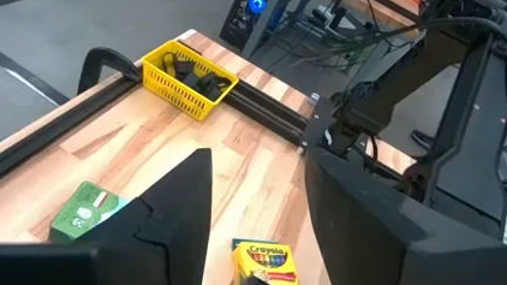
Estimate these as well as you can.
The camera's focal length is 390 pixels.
What two moves in the plane normal to the approach direction would put the TCP in line with the crayon box seen at 269,268, in cm? Positive means left and up.

[-4.1, -30.6]

Advance the TCP 14 cm along its approach direction: would it remain short of the crayon box seen at 269,268? Yes or no?

yes

